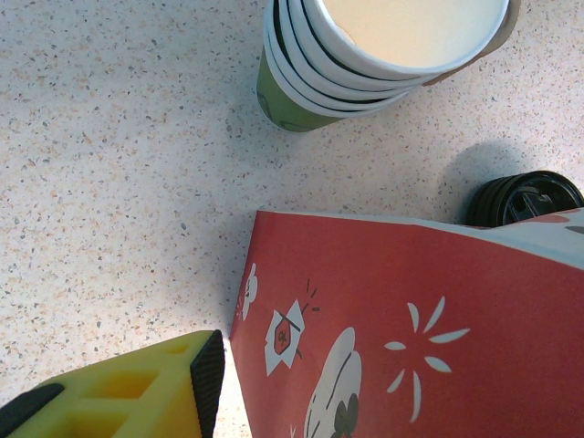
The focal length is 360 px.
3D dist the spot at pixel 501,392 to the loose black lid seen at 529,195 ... 0.32 m
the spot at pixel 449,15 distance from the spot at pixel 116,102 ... 0.23 m
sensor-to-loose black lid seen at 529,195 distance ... 0.31 m
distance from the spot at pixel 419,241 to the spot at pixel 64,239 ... 0.27 m
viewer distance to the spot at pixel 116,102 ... 0.26 m
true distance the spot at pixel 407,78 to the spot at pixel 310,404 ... 0.12 m
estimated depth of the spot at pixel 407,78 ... 0.14 m
